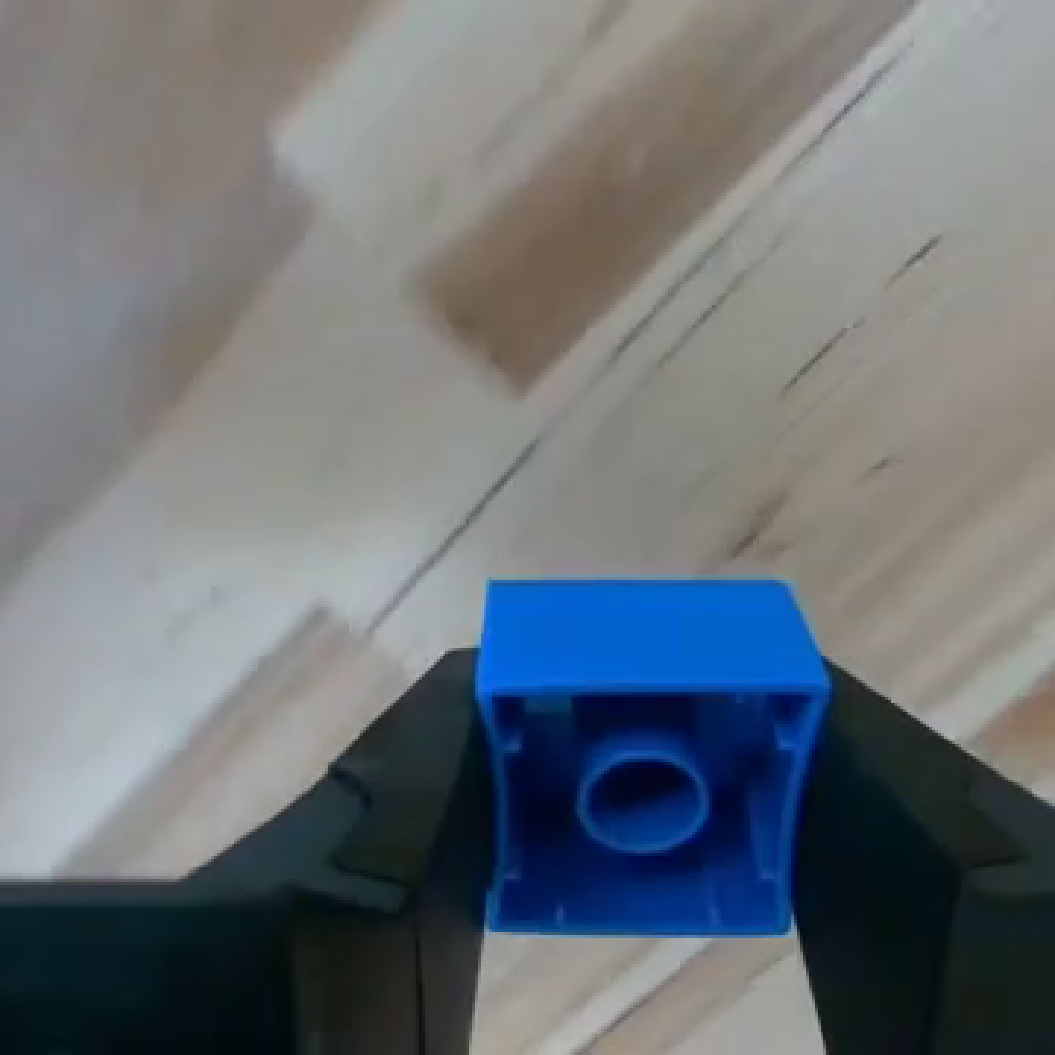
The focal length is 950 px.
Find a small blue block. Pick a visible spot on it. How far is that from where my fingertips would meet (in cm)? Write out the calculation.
Where the fingertips would meet: at (633, 702), depth: about 11.0 cm
Small blue block: at (652, 690), depth: about 8.6 cm
Forward = object depth - fingertip depth = 8.6 - 11.0 = -2.4 cm
Right of the fingertips: about -0.1 cm
Down from the fingertips: about -0.5 cm
Total distance = sqrt(forward^2 + right^2 + down^2) = sqrt((-2.4)^2 + (-0.1)^2 + (-0.5)^2) = 2.5 cm
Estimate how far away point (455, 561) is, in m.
0.13
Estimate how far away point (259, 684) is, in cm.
13.8
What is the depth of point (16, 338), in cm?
11.9
